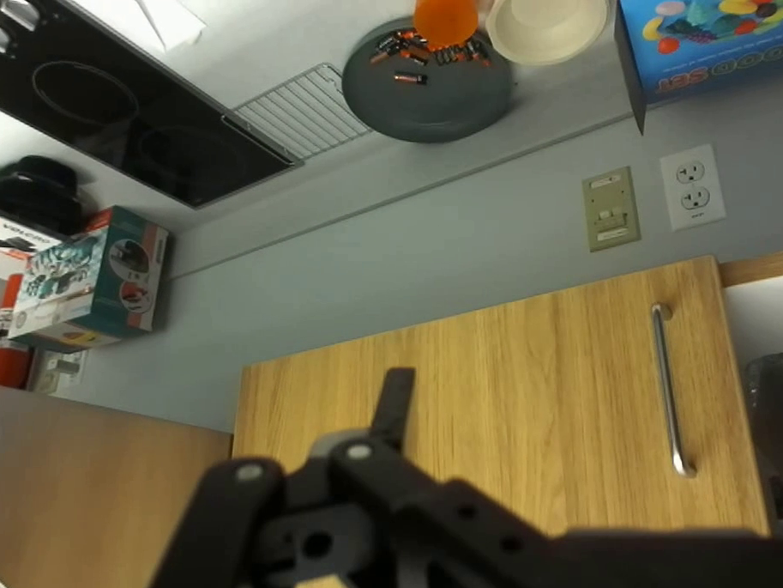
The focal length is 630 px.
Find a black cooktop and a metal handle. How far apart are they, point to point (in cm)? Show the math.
Black cooktop: pixel (25, 52), depth ≈ 89.5 cm
Metal handle: pixel (661, 314), depth ≈ 39.7 cm
Offset across the image ≈ 83.1 cm
Depth offset = 89.5 - 39.7 = 49.8 cm
Straight-line distance = √(offset across the image² + depth offset²) = √(83.1² + 49.8²) = 96.9 cm
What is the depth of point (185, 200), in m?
1.27
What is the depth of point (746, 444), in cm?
37.5
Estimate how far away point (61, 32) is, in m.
0.86
